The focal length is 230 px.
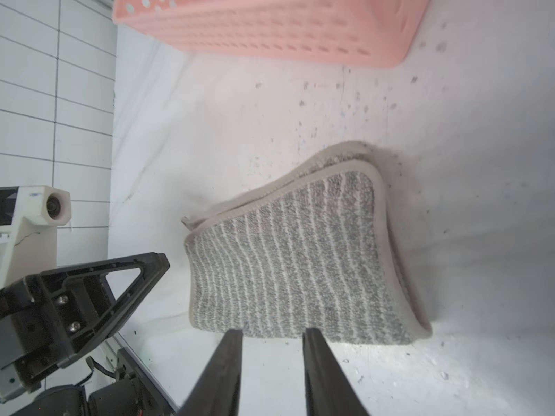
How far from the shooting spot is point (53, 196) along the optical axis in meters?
0.178

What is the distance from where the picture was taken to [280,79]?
0.207 m

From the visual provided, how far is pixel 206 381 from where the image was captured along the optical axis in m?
0.066

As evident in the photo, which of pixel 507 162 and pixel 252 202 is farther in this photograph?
pixel 252 202

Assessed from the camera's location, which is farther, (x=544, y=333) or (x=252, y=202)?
(x=252, y=202)

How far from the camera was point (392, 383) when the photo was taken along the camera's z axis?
143 mm

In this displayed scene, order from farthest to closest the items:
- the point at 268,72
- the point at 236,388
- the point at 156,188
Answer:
the point at 156,188 > the point at 268,72 > the point at 236,388

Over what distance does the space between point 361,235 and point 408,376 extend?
0.081 metres

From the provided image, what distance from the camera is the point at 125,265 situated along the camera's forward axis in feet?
0.633

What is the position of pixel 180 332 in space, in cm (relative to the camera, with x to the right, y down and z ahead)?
(-13.0, 15.5, 31.0)

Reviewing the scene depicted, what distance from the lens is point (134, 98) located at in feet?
1.524

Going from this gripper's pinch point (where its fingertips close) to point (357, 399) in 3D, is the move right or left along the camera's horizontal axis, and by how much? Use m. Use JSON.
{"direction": "right", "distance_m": 0.022}

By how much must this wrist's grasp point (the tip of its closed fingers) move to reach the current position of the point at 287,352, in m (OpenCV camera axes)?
(0.009, 0.061, 0.098)

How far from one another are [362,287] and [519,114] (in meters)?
0.112

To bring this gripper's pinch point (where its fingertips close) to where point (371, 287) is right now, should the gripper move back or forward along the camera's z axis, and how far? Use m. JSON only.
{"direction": "forward", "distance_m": 0.049}

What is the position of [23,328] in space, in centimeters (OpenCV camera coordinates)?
(-16.1, 7.1, 14.5)

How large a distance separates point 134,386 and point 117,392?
24mm

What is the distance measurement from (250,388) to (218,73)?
0.313 meters

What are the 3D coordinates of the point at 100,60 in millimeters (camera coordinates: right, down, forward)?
(-406, -315, 528)

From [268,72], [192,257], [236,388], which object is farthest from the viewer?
[192,257]

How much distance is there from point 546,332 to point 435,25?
15.4 centimetres

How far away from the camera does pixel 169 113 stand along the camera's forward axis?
0.349 m

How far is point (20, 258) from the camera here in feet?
0.523

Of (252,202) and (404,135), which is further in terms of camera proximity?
(252,202)

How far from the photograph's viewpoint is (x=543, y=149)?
0.106m

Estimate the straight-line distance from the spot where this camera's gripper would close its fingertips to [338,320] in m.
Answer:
0.077
